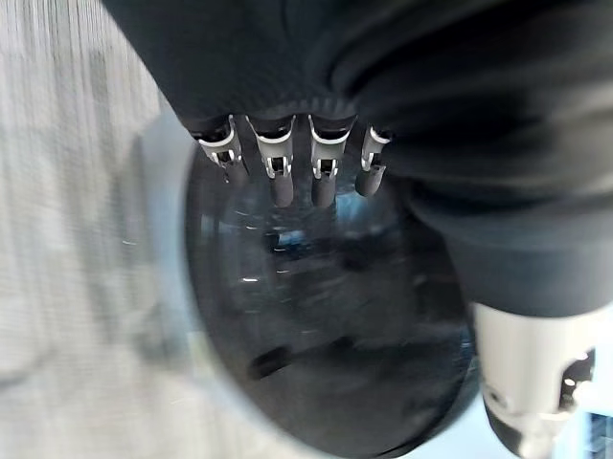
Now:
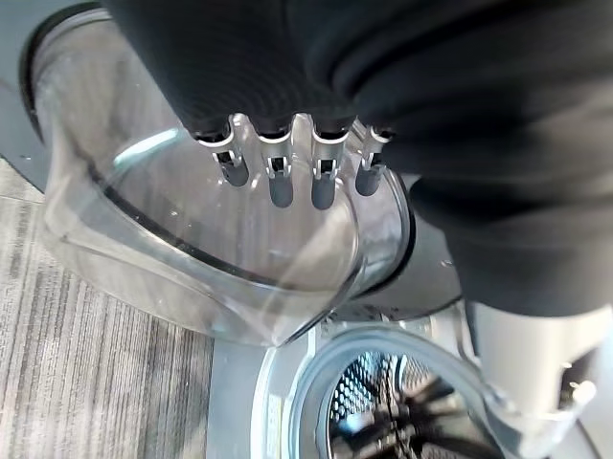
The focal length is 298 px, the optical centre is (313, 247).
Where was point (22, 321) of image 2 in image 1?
out of view
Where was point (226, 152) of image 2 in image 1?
on the gripper
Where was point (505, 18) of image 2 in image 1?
on the gripper
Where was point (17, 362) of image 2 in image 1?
out of view
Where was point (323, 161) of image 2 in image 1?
on the gripper
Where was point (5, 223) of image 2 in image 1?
out of view
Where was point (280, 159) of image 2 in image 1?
on the gripper
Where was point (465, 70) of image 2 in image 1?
on the gripper
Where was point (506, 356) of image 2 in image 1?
on the gripper
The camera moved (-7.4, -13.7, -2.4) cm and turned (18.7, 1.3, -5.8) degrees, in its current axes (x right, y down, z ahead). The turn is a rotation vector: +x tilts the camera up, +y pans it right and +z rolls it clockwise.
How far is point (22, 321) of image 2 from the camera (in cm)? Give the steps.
Same point in image 1: out of view, so can't triangulate
Estimated depth ≈ 49.4 cm
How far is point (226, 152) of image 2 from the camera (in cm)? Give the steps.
Same point in image 1: it moves with the camera, so can't triangulate
Estimated depth ≈ 13.8 cm
